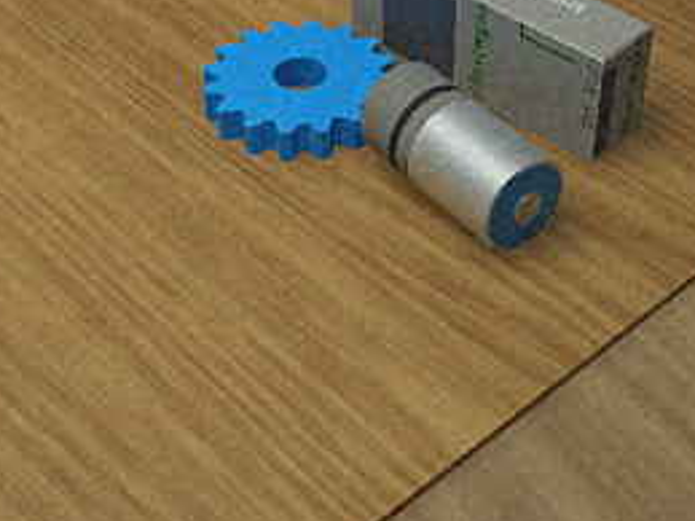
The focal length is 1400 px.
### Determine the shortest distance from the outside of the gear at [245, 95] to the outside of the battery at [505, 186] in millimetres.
5

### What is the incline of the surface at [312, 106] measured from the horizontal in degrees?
0

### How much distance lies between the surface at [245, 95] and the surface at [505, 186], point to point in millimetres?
85

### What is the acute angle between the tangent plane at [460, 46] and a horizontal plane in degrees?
90

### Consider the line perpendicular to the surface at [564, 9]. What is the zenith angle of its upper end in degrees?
0

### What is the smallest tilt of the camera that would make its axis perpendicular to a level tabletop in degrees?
46

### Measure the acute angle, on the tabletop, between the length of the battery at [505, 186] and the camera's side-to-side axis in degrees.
54

